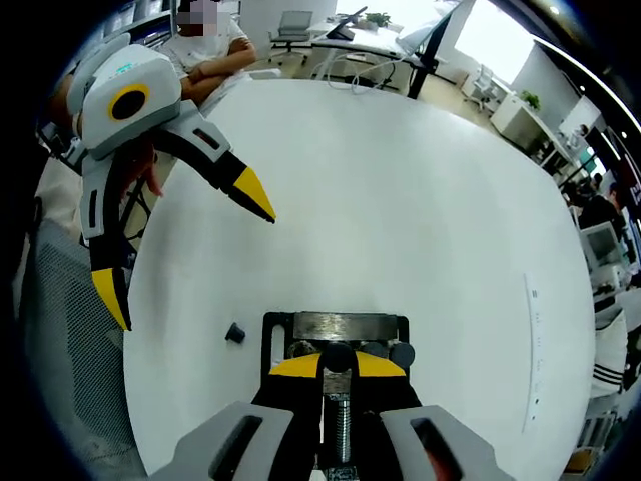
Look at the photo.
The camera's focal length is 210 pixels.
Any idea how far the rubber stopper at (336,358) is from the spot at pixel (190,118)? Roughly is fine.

About 20 centimeters

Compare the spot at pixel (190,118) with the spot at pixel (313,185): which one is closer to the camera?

The spot at pixel (190,118)

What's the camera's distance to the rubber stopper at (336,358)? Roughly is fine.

About 11 centimeters

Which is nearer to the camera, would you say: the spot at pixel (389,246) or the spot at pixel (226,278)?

The spot at pixel (226,278)

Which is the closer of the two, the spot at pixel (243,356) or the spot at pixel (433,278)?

The spot at pixel (243,356)

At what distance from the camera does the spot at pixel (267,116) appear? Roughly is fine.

About 30 centimeters

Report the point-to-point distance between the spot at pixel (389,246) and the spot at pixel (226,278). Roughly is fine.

About 18 centimeters

